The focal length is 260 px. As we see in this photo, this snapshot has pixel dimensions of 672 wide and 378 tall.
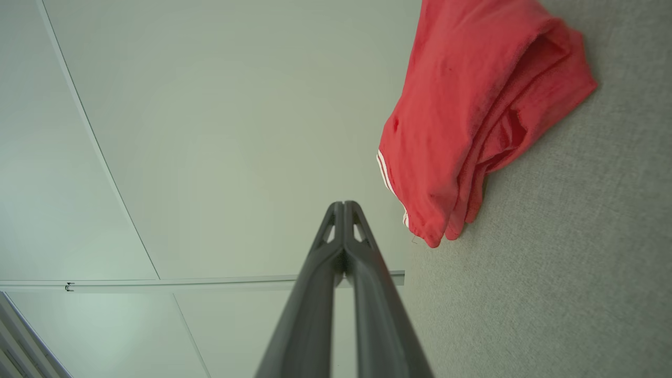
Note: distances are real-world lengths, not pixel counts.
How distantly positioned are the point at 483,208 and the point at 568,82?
113 millimetres

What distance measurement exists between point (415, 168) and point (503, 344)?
150mm

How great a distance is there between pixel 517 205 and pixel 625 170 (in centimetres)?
6.9

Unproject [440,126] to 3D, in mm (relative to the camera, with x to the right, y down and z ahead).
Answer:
(73, -42, 178)

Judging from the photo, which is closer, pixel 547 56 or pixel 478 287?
pixel 547 56

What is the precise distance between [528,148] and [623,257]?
0.079m

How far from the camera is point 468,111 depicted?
0.152m

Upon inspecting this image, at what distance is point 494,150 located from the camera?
168mm

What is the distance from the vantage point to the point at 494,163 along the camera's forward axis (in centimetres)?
18.8

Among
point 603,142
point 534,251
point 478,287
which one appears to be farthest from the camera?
point 478,287

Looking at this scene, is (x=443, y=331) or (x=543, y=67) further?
(x=443, y=331)

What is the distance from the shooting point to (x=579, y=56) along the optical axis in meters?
0.126

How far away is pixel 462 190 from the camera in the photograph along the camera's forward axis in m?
0.203

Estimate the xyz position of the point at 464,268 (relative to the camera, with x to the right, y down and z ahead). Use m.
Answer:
(0.121, 0.075, 0.240)

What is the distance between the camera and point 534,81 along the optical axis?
0.134 m

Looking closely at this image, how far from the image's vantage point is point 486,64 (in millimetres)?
137

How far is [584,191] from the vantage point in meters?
0.128

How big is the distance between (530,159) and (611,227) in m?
0.062

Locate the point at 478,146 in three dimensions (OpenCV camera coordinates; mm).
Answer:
(95, -27, 170)

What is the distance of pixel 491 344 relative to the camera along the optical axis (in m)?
0.203

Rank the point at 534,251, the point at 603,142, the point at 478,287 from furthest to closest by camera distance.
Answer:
the point at 478,287 → the point at 534,251 → the point at 603,142

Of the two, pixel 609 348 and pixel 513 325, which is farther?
pixel 513 325

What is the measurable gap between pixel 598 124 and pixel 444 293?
0.217 meters
